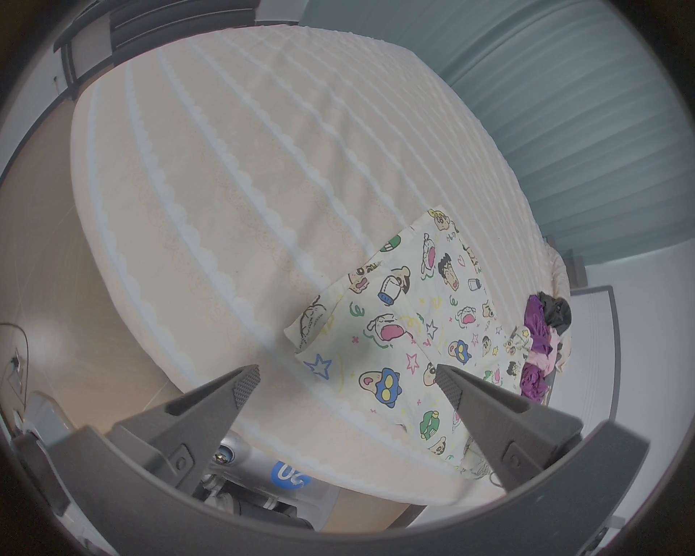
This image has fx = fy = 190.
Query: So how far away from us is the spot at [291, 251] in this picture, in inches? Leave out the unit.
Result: 7.3
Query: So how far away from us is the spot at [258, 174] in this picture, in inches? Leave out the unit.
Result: 7.2
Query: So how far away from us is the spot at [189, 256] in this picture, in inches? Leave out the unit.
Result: 5.6
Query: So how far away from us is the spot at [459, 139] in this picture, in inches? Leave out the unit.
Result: 18.0
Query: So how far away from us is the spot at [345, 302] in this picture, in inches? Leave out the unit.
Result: 7.5
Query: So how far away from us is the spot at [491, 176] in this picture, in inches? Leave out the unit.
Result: 20.2
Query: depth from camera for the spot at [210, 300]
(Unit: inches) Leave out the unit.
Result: 5.7
